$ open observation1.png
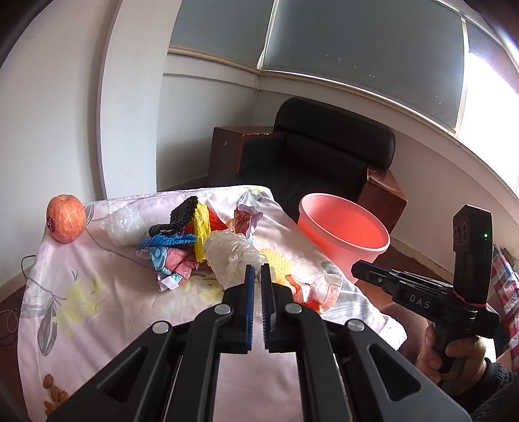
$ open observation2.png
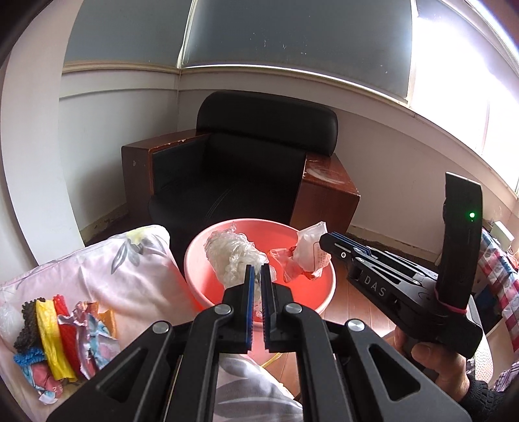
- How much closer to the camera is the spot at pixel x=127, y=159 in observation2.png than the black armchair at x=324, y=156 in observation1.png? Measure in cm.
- 43.9cm
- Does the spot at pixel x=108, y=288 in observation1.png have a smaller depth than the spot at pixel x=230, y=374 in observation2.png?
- no
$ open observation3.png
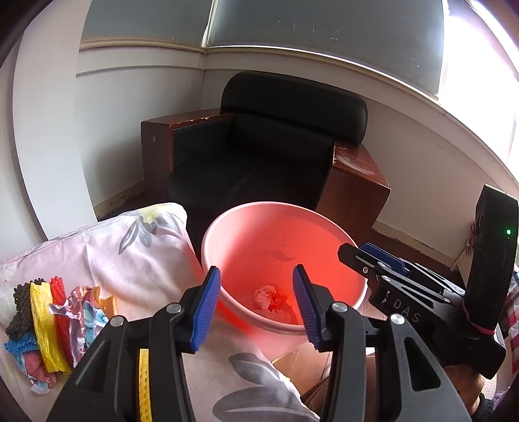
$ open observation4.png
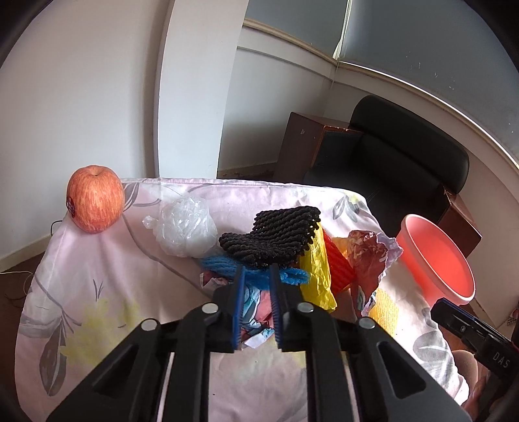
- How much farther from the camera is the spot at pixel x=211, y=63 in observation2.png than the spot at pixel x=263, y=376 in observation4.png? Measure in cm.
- 91.9cm
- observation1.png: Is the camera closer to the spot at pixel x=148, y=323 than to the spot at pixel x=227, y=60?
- yes
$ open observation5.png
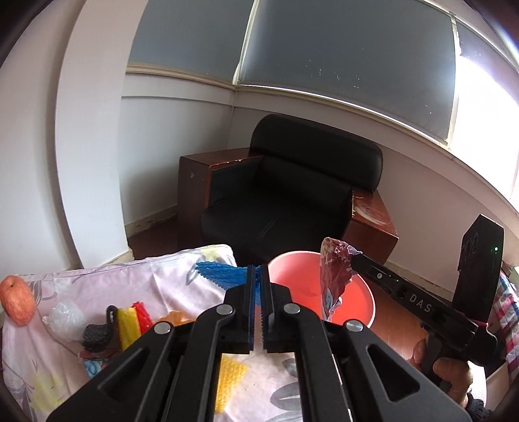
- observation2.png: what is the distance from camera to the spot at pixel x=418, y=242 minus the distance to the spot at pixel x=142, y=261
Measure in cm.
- 92.6cm
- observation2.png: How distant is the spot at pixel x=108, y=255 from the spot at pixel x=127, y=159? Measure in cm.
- 58.0cm
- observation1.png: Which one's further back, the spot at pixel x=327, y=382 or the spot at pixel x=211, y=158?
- the spot at pixel x=211, y=158
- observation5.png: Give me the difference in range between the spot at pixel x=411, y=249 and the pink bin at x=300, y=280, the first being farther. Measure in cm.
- 66.8cm
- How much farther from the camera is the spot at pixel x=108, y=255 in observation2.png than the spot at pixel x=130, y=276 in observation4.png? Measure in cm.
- 9.7cm
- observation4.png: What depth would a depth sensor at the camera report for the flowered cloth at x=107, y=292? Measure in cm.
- 14.4cm
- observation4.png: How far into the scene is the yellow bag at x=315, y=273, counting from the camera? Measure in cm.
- 15.4cm
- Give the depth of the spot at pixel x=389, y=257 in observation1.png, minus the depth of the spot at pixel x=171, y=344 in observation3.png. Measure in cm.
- 115.7cm
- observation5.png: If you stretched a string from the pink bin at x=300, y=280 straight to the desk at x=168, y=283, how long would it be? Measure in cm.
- 29.2cm
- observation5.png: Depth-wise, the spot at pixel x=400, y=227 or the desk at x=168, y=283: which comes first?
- the desk at x=168, y=283
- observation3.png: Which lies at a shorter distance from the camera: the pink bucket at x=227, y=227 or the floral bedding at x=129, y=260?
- the floral bedding
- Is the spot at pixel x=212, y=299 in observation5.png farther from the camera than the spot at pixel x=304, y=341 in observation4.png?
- yes
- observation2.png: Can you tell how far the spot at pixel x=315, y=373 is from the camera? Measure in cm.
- 4.6cm
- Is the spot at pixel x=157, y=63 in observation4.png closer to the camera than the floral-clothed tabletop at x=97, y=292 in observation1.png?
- no
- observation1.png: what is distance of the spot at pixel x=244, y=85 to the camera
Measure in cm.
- 127.3cm
